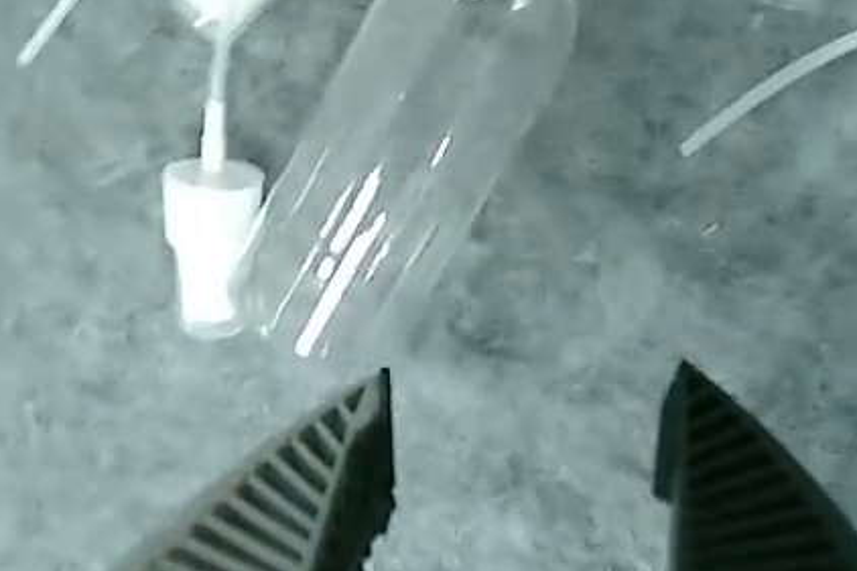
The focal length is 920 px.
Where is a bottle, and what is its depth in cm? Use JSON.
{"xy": [401, 108], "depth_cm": 19.2}
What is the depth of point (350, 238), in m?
0.202
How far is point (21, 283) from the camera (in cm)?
21.7
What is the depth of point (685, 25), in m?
0.182
